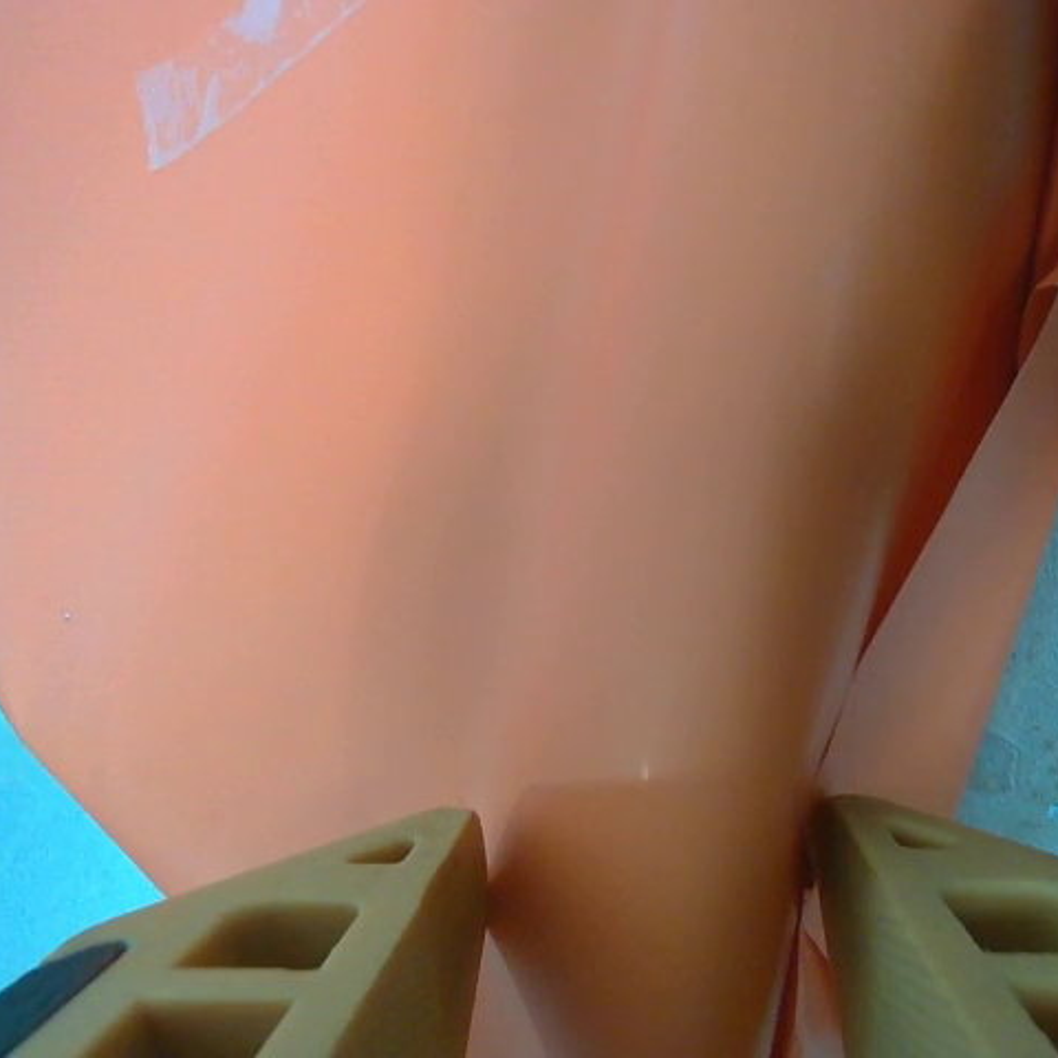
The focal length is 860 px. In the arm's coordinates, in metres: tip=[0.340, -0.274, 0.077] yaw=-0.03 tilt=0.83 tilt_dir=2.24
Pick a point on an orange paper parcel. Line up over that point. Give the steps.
Orange paper parcel: pixel (527, 413)
Going straight down, the gripper lands at: (646, 837)
Error right in the picture ~ -0.019 m
Error up in the picture ~ 0.050 m
Picture right, in the arm's axes = (cos(yaw), sin(yaw)) = (cos(-0.03), sin(-0.03)) = (1.000, -0.030)
Picture up, in the arm's axes = (-sin(yaw), cos(yaw)) = (0.030, 1.000)
Move = error right * picture right + error up * picture up = -0.019 * (1.000, -0.030) + 0.050 * (0.030, 1.000) = (-0.017, 0.051) m
New position = tip + move = (0.340, -0.274) + (-0.017, 0.051) = (0.323, -0.223) m
Distance to move = sqrt((-0.017)**2 + 0.051**2) = 0.054 m
Lined up before the move (within 0.02 m)? 0.054 >= 0.02, so no
